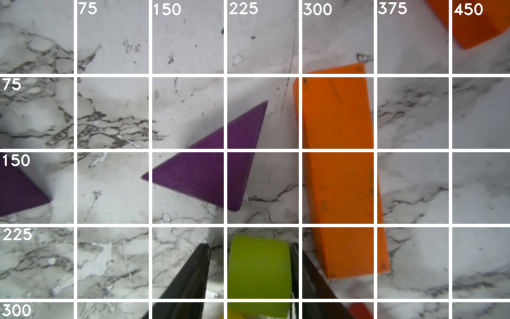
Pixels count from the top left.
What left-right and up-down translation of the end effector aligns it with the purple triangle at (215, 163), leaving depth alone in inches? 1 inch left, 2 inches up
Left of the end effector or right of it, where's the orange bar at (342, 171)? Right
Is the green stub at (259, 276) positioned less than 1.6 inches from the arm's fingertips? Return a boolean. True
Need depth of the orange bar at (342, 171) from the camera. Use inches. 3 inches
